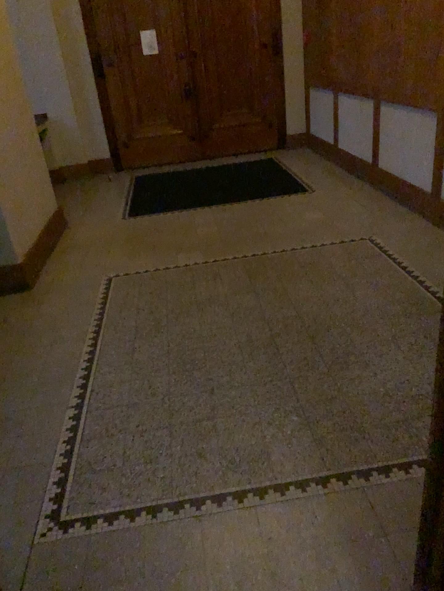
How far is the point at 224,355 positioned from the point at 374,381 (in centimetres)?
79

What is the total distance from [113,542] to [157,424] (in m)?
0.60

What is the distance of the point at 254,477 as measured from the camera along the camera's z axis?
1.90 meters

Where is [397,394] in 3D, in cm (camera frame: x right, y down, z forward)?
(80, 48, 223)

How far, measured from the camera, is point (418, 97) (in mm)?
4008

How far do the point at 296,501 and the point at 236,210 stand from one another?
3571mm

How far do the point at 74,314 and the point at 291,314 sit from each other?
1.46 m

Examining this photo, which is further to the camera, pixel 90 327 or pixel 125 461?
pixel 90 327

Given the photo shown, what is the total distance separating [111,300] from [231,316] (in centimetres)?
93

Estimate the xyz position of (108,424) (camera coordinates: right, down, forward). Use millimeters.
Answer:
(-517, 626, 2275)

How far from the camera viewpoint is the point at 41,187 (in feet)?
14.0

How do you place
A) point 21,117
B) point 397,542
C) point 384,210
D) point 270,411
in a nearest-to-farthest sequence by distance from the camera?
point 397,542 → point 270,411 → point 21,117 → point 384,210

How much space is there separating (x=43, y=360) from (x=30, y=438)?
0.68 metres

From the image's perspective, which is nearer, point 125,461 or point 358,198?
point 125,461

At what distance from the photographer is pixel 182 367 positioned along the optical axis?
2.64 metres

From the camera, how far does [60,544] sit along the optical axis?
173 cm

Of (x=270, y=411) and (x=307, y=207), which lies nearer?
(x=270, y=411)

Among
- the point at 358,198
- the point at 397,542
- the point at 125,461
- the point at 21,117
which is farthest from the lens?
the point at 358,198

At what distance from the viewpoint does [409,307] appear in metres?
2.94

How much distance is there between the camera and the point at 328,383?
7.77 feet

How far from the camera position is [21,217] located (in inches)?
153

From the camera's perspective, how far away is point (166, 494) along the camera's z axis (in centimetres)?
187

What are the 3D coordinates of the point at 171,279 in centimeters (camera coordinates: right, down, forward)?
(-37, -7, 367)
